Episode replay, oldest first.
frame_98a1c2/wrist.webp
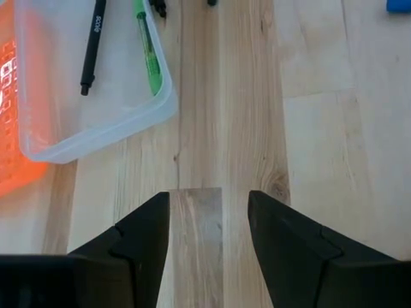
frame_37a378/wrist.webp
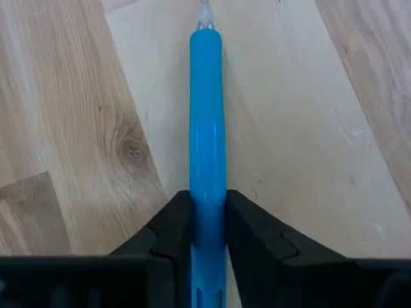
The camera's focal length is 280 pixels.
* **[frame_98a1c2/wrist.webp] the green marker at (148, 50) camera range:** 0.235 m
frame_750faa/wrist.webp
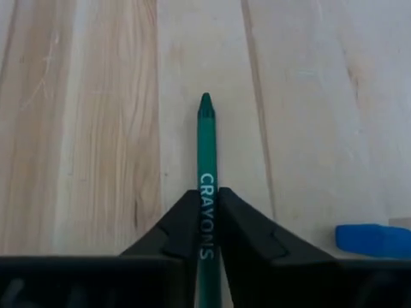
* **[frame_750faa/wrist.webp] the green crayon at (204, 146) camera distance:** 0.078 m
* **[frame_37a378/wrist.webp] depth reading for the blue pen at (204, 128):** 0.103 m
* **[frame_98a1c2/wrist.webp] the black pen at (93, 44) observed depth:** 0.256 m
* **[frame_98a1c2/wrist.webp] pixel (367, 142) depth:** 0.171 m
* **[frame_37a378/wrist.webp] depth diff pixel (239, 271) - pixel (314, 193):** -0.029 m
